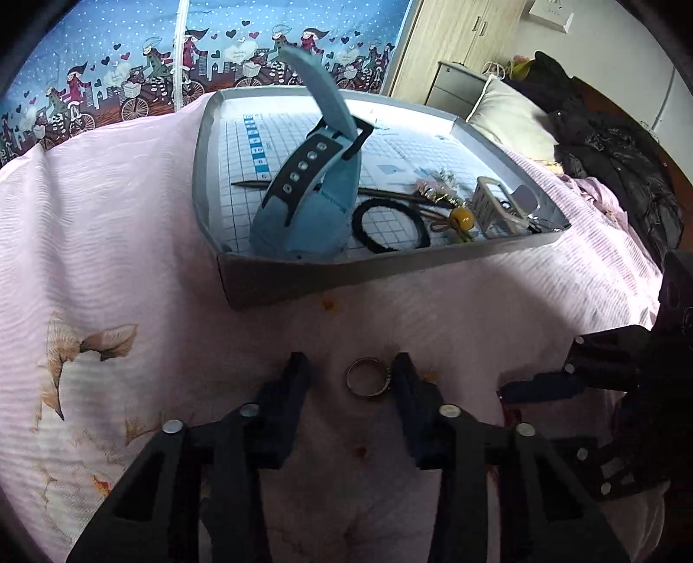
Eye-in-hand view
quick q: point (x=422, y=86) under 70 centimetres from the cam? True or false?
False.
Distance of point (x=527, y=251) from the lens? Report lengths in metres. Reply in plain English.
From where the picture was taken, point (x=527, y=251) is about 0.210 metres away.
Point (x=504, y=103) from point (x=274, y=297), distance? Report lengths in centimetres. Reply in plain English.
Measured in 3D, the distance from point (x=504, y=103) to point (x=274, y=297) is 96.0 centimetres.
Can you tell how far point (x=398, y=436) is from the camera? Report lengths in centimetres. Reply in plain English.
The distance between the lens and point (x=398, y=436) is 10.3 centimetres.
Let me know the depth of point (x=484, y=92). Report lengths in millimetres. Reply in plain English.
In camera coordinates, point (x=484, y=92) has a depth of 641 millimetres.
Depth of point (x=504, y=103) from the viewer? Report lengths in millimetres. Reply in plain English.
In this image, the depth of point (x=504, y=103) is roughly 598 millimetres.
